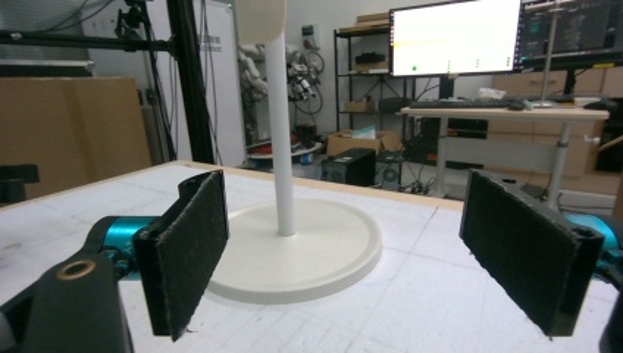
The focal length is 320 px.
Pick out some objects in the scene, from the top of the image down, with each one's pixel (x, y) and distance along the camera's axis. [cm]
- brown cardboard box: [371, 16], 321.1 cm
- brown cardboard box: [376, 22], 315.9 cm
- computer monitor: [588, 33], 139.8 cm
- computer monitor: [450, 38], 163.5 cm
- brown cardboard box: [363, 68], 330.2 cm
- black keyboard: [437, 103], 164.5 cm
- brown cardboard box: [350, 106], 338.6 cm
- brown cardboard box: [77, 131], 176.3 cm
- brown cardboard box: [340, 141], 284.1 cm
- white standing desk: [537, 158], 171.7 cm
- black computer tower: [388, 163], 186.5 cm
- black computer tower: [356, 166], 187.5 cm
- white round-base stand: [285, 250], 32.6 cm
- white standing desk: [426, 291], 27.2 cm

